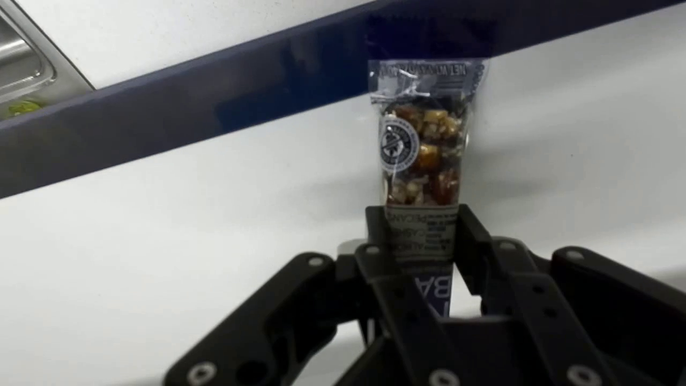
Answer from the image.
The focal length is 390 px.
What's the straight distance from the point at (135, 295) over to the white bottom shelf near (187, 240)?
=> 6.7 centimetres
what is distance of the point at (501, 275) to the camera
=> 10.7 centimetres
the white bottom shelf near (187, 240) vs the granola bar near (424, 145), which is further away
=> the white bottom shelf
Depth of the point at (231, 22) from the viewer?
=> 76.3 centimetres
